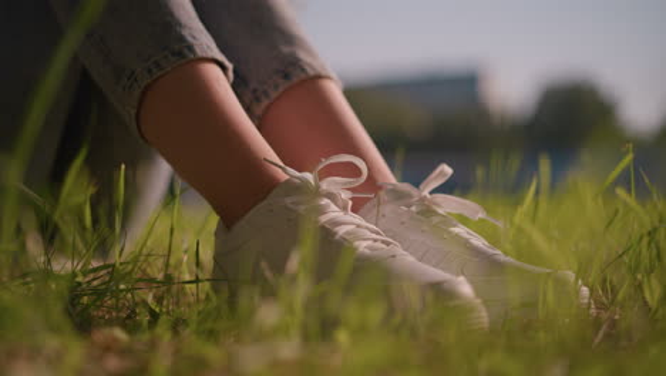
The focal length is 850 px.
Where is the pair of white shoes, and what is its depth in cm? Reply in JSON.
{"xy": [387, 245], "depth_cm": 76.5}
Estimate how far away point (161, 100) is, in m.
0.781
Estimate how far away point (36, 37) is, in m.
0.955
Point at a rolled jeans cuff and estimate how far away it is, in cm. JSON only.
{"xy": [158, 70], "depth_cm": 77.1}
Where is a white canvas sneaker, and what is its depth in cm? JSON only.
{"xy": [333, 235], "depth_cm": 74.6}
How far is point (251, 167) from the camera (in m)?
0.778
